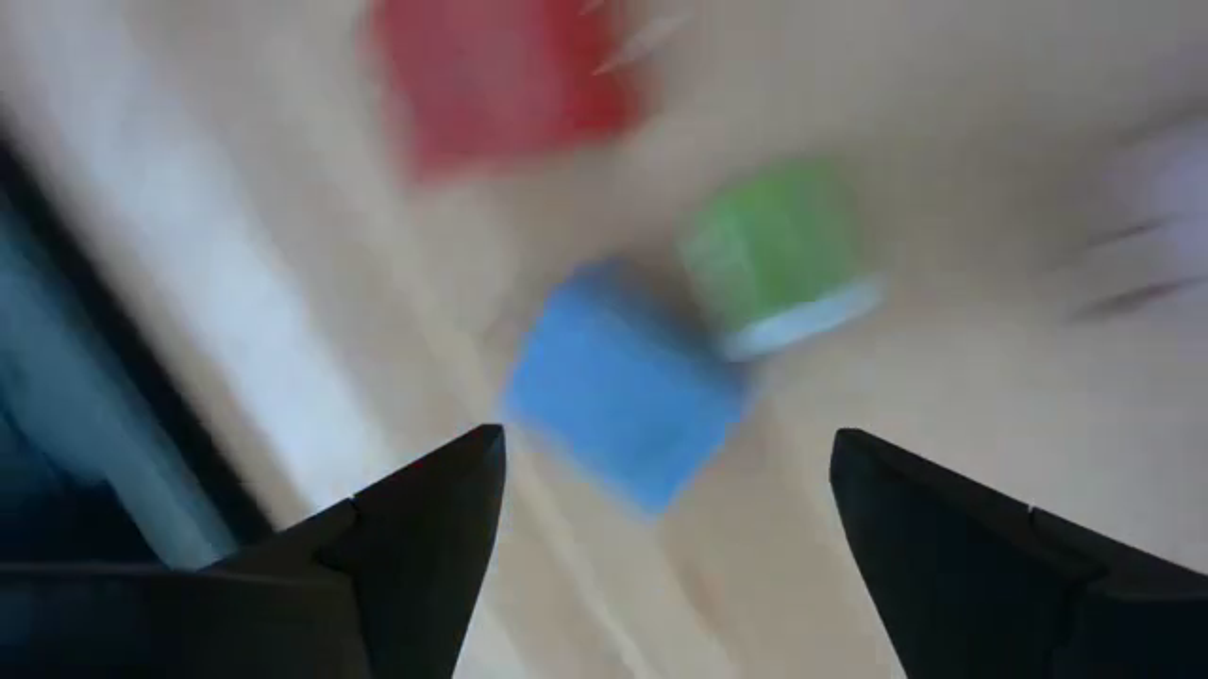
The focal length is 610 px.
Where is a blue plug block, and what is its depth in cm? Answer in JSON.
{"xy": [623, 387], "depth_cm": 15.4}
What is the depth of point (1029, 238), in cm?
13.2
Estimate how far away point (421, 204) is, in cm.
19.2
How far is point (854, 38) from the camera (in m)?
0.132
